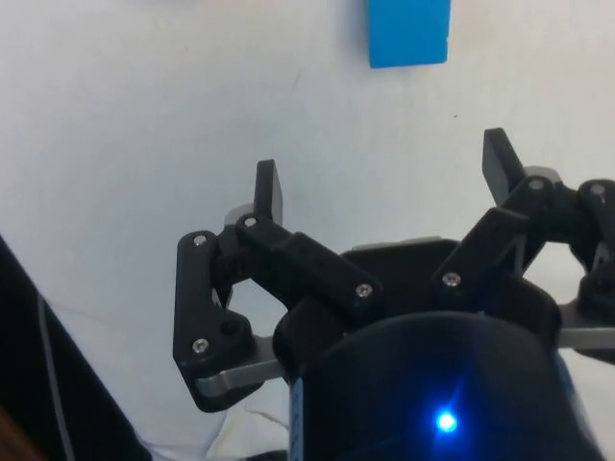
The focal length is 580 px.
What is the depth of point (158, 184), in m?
0.51
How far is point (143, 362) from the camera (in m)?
0.68
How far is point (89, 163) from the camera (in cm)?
49.5
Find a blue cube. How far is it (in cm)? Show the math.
Pixel: (408, 33)
Edge pixels: (367, 34), (448, 34)
Size in pixels = 448 − 367 = 81 px
True size ≈ 4.9 cm
Distance = focal length × true size ÷ size in pixels = 580 × 4.9 ÷ 81 = 35.1 cm
